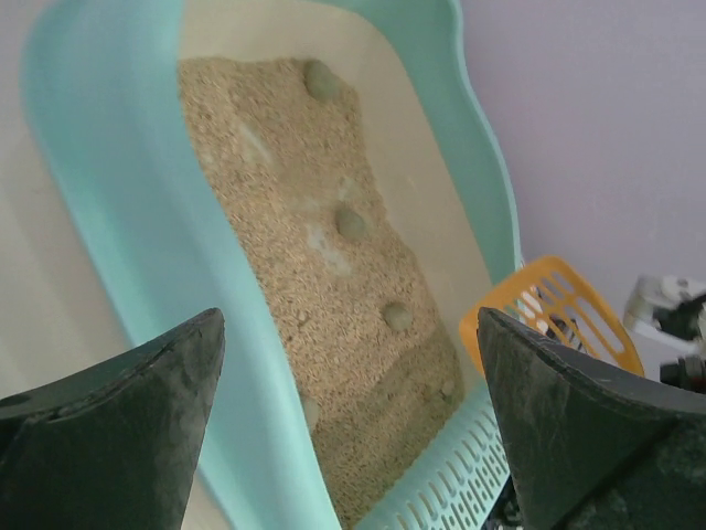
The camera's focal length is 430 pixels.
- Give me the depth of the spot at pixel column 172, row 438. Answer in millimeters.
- roughly 106mm
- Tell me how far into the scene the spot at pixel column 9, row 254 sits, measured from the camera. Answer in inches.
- roughly 10.2in
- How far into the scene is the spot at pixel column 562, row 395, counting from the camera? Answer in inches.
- roughly 3.5in
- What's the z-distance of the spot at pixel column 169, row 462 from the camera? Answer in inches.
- roughly 4.1in
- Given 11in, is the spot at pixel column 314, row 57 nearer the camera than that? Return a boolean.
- false
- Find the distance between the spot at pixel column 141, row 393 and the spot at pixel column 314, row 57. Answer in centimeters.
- roughly 39.7cm
